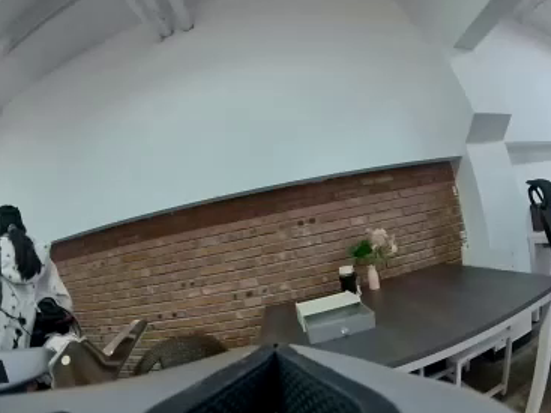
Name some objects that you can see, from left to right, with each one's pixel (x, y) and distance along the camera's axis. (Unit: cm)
- brown chair: [182, 350]; 116.2 cm
- gray box: [343, 322]; 71.3 cm
- black cup: [347, 275]; 114.3 cm

